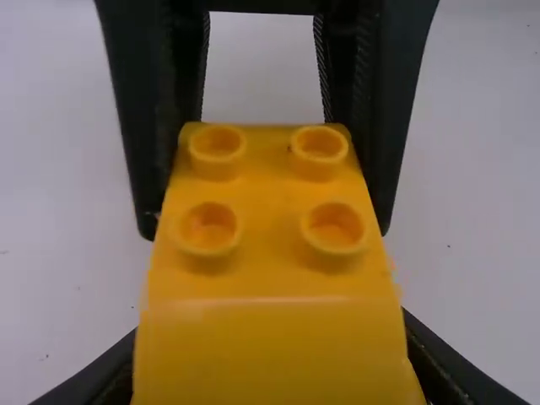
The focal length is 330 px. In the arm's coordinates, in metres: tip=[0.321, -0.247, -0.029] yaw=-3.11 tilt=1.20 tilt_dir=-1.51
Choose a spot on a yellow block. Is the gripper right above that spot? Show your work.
Yellow block: at (271, 304)
Spot straight below the gripper: (278, 325)
Offset right in the image: about 0.003 m
Offset up in the image: about -0.018 m, ignoring height (the point only appears above the landing spot because of the viewpoint)
Image right, in the arm's axes = (cos(yaw), sin(yaw)) = (cos(-3.11), sin(-3.11)) = (-1.000, -0.032)
Image up, in the arm's axes = (-sin(yaw), cos(yaw)) = (0.032, -1.000)
Move = offset right * image right + offset up * image up = 0.003 * (-1.000, -0.032) + (-0.018) * (0.032, -1.000) = (-0.004, 0.018) m
Target = tip + move = (0.321, -0.247) + (-0.004, 0.018) = (0.317, -0.229) m
Distance to move = sqrt((-0.004)^2 + 0.018^2) = 0.018 m
Lined up (within 0.02 m)? 0.018 < 0.02, so yes
